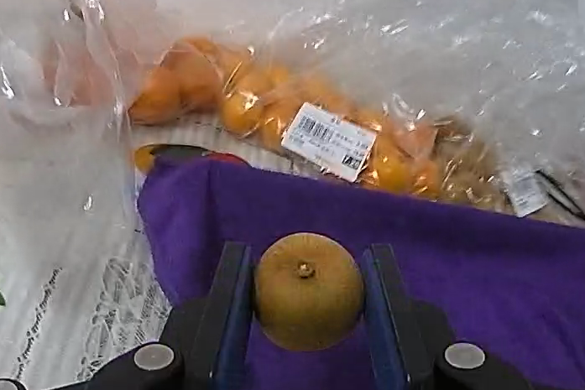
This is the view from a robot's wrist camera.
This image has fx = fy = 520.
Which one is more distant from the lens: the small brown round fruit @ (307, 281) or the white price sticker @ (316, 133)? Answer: The white price sticker.
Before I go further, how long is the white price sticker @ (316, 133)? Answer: 5.8 cm.
